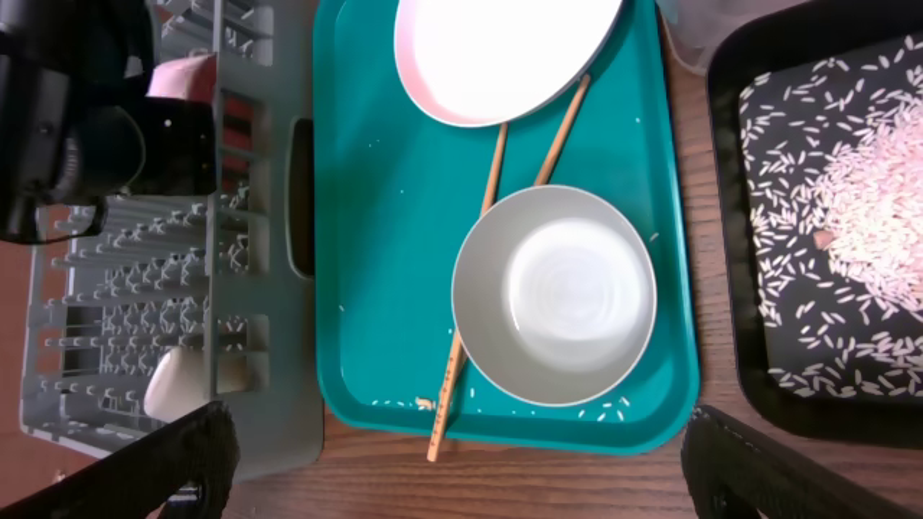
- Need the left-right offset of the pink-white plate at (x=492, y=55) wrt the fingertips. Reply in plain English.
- Something like 23 millimeters right.
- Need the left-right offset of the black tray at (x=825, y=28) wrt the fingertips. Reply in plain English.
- Something like 166 millimeters right.
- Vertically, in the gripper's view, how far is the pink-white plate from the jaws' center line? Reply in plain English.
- Should be 64 millimeters up.
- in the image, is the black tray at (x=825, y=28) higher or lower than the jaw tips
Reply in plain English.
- The black tray at (x=825, y=28) is higher in the image.
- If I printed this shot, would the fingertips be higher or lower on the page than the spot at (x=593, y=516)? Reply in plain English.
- In the shot, the fingertips appear higher than the spot at (x=593, y=516).
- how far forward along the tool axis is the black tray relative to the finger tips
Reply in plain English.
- About 165 millimeters along the axis.
